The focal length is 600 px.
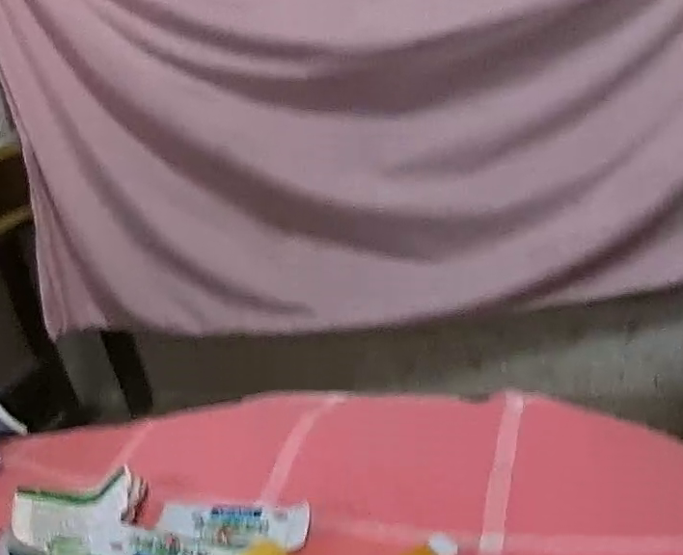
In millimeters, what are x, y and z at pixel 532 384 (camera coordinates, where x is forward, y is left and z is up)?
(1104, -371, -206)

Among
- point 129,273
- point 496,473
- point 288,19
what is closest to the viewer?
point 496,473

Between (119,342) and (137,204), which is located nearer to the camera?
(137,204)

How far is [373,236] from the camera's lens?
3.306 feet

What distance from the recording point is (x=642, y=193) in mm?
837

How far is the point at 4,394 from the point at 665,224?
1.479m

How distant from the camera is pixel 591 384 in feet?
3.486

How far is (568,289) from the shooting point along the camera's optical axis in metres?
0.936

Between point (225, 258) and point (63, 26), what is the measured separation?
589 millimetres

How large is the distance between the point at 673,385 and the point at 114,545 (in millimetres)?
1074

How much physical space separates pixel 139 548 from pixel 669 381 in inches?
41.68

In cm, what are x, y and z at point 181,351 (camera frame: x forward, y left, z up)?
(131.9, 36.7, -15.6)

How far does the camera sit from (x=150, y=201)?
3.544ft

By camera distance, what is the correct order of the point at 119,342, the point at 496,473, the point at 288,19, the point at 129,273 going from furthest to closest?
the point at 119,342 → the point at 129,273 → the point at 288,19 → the point at 496,473

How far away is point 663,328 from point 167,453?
95.5 centimetres

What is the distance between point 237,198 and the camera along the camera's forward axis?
1050 mm

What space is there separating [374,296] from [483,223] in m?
0.230

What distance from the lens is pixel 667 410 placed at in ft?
3.214

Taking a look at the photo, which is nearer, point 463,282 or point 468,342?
point 463,282

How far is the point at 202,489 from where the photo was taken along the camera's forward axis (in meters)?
0.271

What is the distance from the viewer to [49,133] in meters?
1.061

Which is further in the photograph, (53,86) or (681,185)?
(53,86)

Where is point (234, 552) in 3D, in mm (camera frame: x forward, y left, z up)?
(224, 47, -111)
